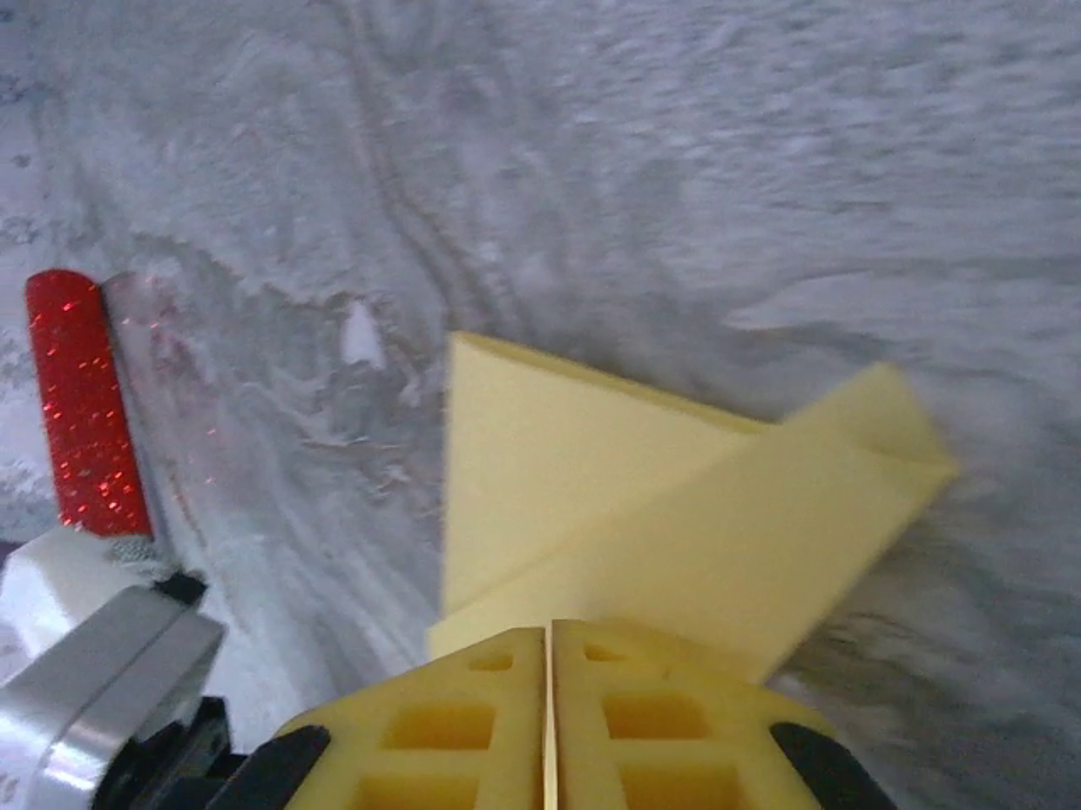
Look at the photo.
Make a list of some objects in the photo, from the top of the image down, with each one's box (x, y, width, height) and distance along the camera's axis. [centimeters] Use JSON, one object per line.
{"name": "red glitter object", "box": [25, 270, 125, 267], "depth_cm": 34.1}
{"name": "folded yellow paper", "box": [429, 338, 527, 342], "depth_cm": 8.4}

